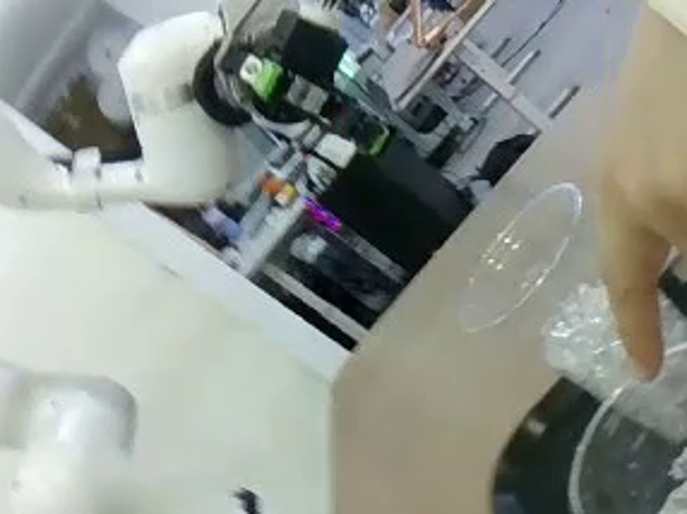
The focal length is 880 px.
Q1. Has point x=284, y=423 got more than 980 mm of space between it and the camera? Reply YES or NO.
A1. YES

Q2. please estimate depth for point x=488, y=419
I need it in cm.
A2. It's about 74.3 cm away.

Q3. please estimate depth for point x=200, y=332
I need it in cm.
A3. I'd estimate 200.4 cm.

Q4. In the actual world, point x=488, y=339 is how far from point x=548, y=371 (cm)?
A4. Close to 15.9 cm.

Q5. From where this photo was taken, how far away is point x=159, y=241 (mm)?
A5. Depth: 2013 mm.

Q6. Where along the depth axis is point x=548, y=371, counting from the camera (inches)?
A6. Close to 27.7 in.

